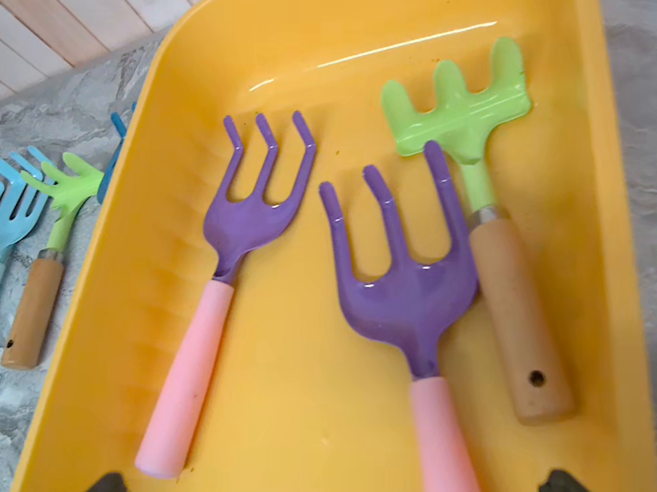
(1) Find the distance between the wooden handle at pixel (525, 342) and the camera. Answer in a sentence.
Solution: The range from the camera to the wooden handle at pixel (525, 342) is 179 mm.
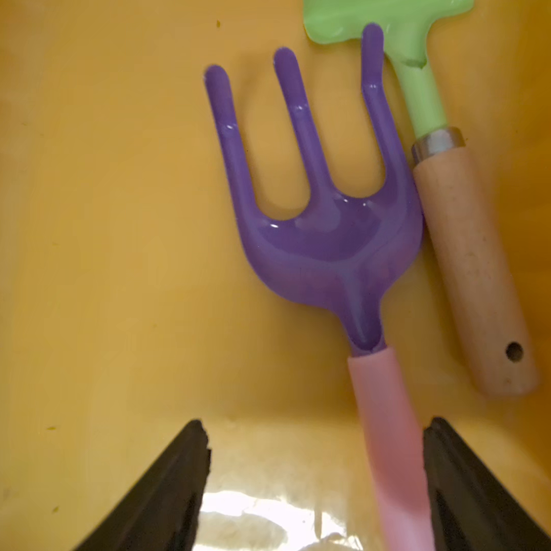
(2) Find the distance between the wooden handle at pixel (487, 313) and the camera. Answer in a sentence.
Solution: The range from the camera to the wooden handle at pixel (487, 313) is 117 mm.
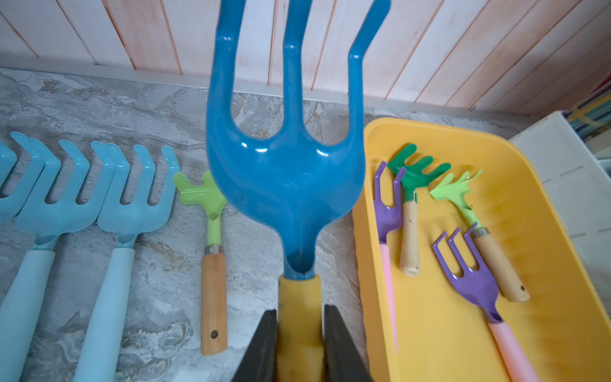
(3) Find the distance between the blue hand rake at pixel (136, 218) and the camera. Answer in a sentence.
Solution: The range from the camera to the blue hand rake at pixel (136, 218) is 220 mm.
